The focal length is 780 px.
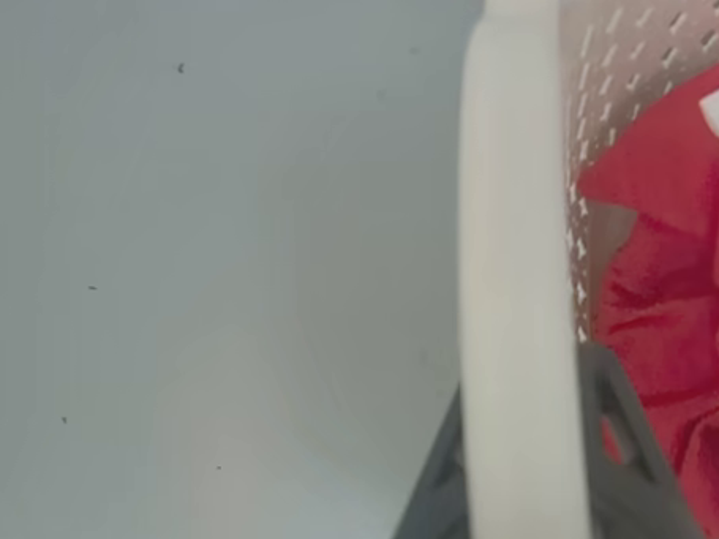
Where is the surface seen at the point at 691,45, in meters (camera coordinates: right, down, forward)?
(0.077, -0.054, 0.171)

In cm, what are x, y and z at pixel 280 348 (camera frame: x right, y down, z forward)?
(-2.2, 2.3, 24.4)

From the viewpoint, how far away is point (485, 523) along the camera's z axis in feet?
0.21

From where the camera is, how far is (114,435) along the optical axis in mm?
253

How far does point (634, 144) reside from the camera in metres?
0.18

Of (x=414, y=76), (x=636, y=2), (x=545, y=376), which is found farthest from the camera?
(x=414, y=76)

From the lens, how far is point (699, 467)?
0.17 meters

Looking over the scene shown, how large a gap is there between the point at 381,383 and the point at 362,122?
0.08m

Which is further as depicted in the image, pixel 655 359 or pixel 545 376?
pixel 655 359

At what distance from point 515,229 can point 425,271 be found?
0.16 meters

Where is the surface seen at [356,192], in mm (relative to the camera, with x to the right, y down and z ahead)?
(-1, -24, 240)

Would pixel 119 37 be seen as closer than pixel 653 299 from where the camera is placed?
No

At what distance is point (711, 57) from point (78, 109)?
187 millimetres

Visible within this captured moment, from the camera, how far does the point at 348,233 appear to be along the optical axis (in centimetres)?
24.0

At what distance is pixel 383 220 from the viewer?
0.781 feet

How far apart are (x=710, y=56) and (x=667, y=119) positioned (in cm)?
2.2

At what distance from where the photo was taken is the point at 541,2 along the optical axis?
78 millimetres

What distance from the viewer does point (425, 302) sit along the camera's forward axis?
0.23 metres

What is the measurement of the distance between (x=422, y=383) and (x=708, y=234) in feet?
0.33

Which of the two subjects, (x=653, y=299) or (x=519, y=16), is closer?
(x=519, y=16)

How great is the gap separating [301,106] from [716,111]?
12.8cm

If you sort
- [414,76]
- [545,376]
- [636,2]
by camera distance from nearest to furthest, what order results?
[545,376] < [636,2] < [414,76]

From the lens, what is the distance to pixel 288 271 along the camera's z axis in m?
0.24
